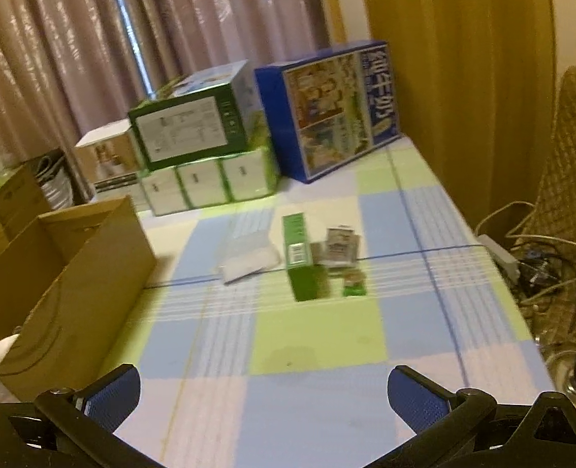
**Does the open cardboard box at x=77, y=281 appear closer to the camera than point x=365, y=257 in this picture?**
Yes

**Could you estimate how far point x=499, y=160 is from the camera in inches? A rough figure will do.**
About 36 in

**Along the viewing direction, how far away is the green carton at x=300, y=256 in inches? A rough figure will do.**
About 18 in

**Is point x=53, y=254 more distant from the camera than 10 in?**
Yes

